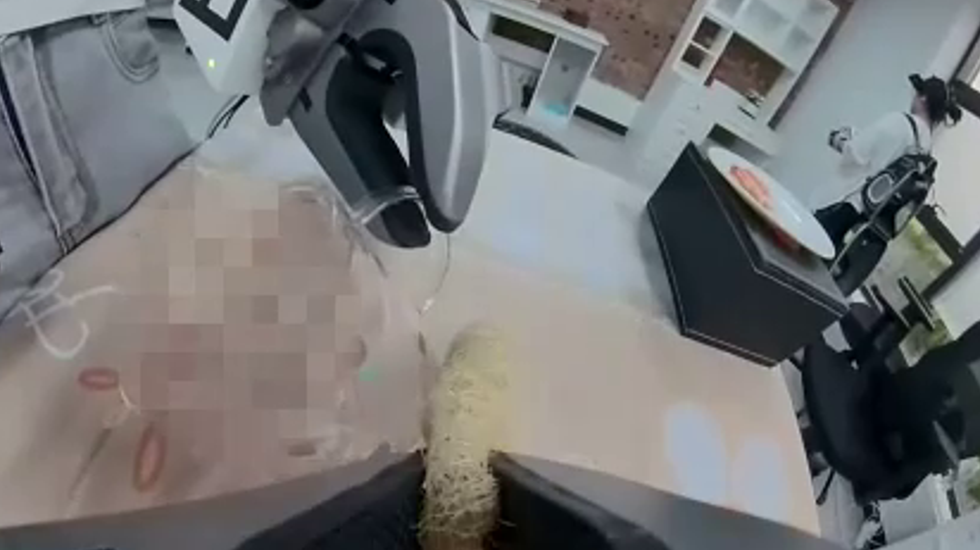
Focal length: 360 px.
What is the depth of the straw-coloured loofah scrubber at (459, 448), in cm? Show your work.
Actual size: about 2.0 cm
Opposite edges: (426, 446), (490, 451)
Apparent size = sqrt((490 - 426)^2 + (451 - 446)^2) = 64 px
Distance = focal length * actual size / apparent size = 360 * 2.0 / 64 = 11.2 cm
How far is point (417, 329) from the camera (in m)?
0.219
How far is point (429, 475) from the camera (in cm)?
9.1
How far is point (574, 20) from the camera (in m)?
2.416
